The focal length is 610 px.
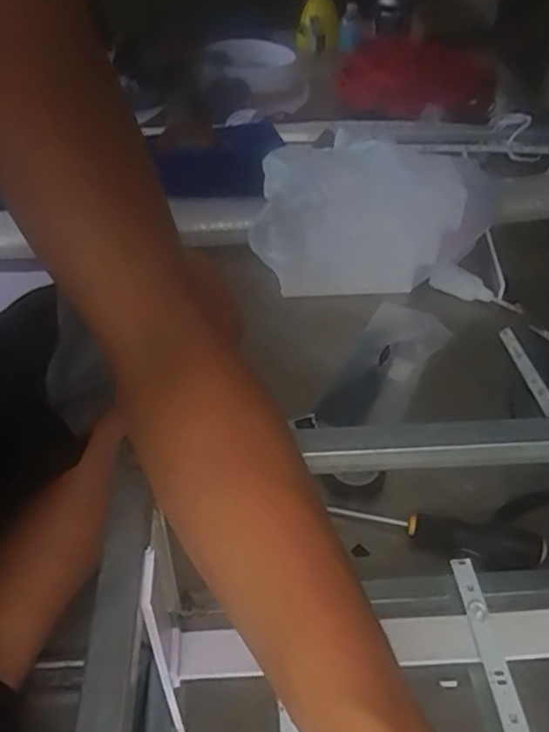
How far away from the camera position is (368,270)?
73.5 cm

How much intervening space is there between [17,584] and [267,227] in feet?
1.475

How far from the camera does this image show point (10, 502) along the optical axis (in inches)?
17.71

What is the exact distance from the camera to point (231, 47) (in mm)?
1178

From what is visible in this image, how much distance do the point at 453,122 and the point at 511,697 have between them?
0.988 metres

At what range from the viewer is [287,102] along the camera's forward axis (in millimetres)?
1141

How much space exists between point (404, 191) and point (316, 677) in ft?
1.925

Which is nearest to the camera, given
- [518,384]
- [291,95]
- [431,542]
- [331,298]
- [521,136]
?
[431,542]

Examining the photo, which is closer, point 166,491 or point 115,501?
point 166,491

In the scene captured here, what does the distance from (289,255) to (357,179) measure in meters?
0.122

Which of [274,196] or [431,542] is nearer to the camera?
[431,542]

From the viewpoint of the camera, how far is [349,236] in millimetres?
733

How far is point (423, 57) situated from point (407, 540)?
0.978 meters

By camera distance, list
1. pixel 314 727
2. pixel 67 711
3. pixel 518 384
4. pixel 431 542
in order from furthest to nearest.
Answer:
1. pixel 518 384
2. pixel 431 542
3. pixel 67 711
4. pixel 314 727

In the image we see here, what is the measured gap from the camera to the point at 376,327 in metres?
0.714

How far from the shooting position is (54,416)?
463 mm

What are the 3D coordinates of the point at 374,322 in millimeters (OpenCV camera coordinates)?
(118, -52, 721)

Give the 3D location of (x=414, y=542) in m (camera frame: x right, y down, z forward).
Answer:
(0.120, 0.151, 0.522)

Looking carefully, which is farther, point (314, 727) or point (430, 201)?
point (430, 201)

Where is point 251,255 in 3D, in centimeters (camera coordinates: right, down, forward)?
(-2.9, -13.8, 75.8)

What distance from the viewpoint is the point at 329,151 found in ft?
2.558

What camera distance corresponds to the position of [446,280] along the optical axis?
0.761 metres

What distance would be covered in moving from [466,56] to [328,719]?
4.060ft
